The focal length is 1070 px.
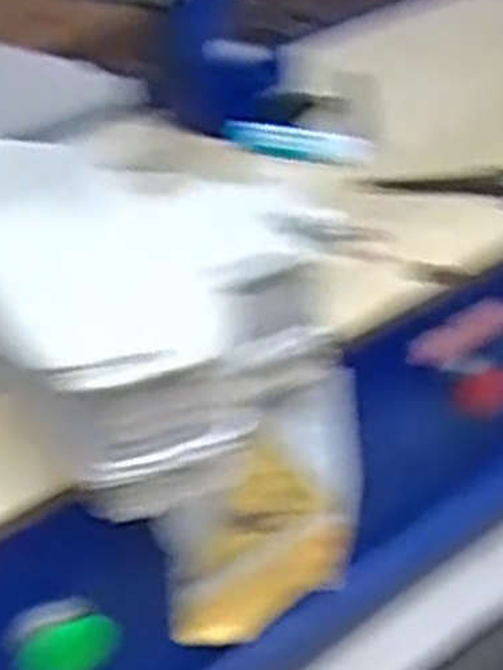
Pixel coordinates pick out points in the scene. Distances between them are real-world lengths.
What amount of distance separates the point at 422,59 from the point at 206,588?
20.63 inches

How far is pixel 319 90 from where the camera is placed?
1.000 metres

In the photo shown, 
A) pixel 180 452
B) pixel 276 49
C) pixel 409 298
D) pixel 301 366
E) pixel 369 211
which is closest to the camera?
pixel 180 452

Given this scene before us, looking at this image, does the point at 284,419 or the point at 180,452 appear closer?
the point at 180,452

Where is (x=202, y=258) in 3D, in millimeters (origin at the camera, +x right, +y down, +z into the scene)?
(-27, -42, 592)

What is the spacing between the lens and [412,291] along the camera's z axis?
70.1cm

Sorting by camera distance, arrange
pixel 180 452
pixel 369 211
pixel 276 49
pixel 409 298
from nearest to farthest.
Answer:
pixel 180 452
pixel 409 298
pixel 369 211
pixel 276 49

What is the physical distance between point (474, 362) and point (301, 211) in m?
0.182

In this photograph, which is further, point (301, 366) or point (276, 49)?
point (276, 49)

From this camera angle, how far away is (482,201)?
0.785 meters

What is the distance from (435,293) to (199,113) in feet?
1.267

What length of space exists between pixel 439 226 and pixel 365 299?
118mm

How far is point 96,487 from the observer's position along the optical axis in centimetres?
53.2

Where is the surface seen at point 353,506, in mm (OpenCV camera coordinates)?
(68, 115, 717)

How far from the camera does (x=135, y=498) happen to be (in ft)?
1.770

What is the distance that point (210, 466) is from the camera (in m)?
0.547

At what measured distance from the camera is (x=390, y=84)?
3.174 feet

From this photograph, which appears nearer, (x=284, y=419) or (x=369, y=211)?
(x=284, y=419)

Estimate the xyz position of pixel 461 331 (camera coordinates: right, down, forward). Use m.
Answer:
(0.141, -0.002, 0.713)

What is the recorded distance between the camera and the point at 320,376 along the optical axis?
623mm

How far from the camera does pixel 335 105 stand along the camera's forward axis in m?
0.972

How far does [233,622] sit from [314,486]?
102 mm

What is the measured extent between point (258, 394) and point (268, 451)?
47mm
